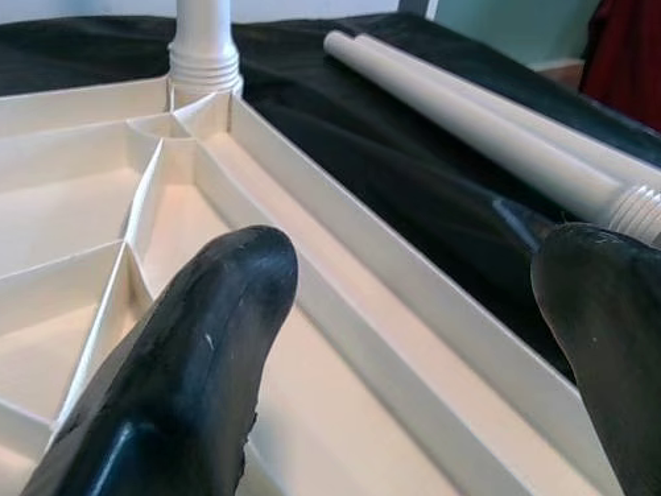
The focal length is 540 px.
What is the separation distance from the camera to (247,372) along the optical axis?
79mm

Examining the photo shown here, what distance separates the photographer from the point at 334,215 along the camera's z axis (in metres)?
0.31

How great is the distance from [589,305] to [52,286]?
0.22 metres

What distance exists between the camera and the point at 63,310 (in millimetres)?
236

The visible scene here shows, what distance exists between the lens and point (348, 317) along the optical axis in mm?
243

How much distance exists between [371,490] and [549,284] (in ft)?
0.44

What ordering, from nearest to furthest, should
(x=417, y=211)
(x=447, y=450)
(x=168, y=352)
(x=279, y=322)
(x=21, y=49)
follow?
(x=168, y=352) → (x=279, y=322) → (x=447, y=450) → (x=417, y=211) → (x=21, y=49)

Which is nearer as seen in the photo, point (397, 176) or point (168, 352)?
point (168, 352)

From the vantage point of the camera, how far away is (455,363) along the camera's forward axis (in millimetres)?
248

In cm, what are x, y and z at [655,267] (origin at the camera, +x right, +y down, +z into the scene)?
(4.5, 0.3, 7.1)

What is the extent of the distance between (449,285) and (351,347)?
56 millimetres

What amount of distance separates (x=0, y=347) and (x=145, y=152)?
14.3 centimetres

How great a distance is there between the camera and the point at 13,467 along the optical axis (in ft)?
0.61

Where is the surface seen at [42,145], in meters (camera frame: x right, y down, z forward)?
(-0.156, -0.056, 0.300)

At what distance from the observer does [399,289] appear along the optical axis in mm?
279

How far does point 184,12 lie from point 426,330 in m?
0.26

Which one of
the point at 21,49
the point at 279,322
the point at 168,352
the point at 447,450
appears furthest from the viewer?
the point at 21,49

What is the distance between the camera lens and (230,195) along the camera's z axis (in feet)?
1.02

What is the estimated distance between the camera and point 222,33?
367mm

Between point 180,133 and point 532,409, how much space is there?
0.26m

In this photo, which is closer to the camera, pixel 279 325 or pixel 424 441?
pixel 279 325

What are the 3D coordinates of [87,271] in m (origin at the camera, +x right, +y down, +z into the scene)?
(-0.103, 0.010, 0.237)

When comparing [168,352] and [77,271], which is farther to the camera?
[77,271]
